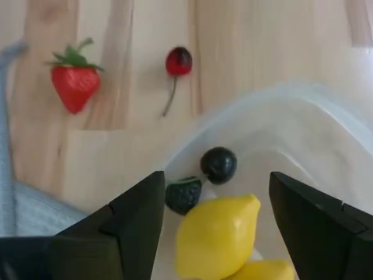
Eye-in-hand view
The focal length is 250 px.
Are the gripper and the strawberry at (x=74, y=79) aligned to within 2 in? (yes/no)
no

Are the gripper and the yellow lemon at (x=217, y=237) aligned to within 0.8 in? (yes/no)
no

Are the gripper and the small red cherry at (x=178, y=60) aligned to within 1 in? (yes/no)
no

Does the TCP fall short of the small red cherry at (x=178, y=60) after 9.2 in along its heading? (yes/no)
no

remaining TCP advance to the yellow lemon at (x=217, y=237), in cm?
approx. 1.3 cm

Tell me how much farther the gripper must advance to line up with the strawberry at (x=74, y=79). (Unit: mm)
approx. 75 mm

